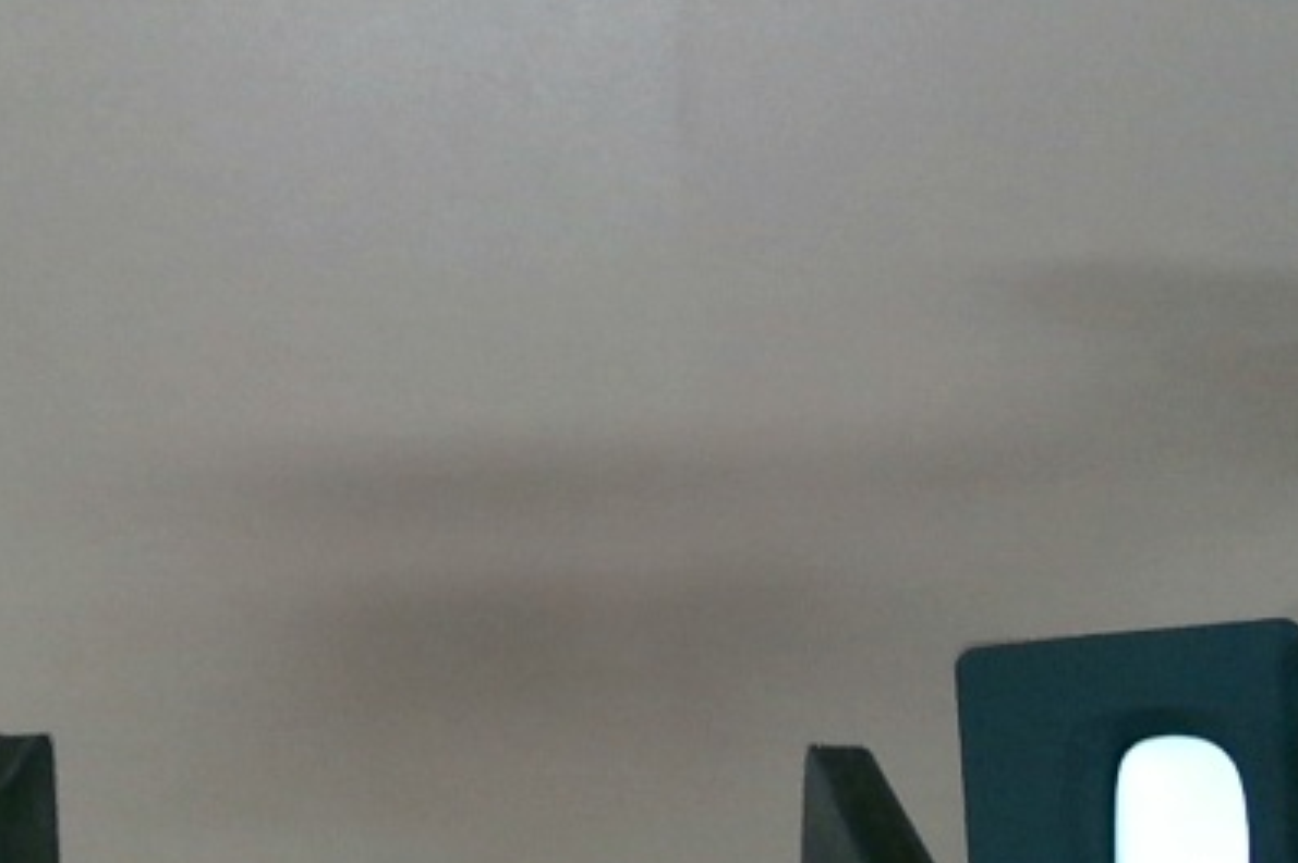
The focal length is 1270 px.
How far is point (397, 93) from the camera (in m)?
0.578
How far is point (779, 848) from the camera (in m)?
0.608
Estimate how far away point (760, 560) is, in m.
0.594
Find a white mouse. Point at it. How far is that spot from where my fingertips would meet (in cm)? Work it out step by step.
Where the fingertips would meet: at (434, 771), depth ≈ 16.4 cm
White mouse: at (1181, 831), depth ≈ 58.2 cm
Ahead = object depth − fingertip depth = 58.2 − 16.4 = 41.8 cm
Right of the fingertips ≈ 32.0 cm
Down from the fingertips ≈ 18.8 cm
Total distance = √(ahead² + right² + down²) = √(41.8² + 32.0² + 18.8²) = 55.9 cm
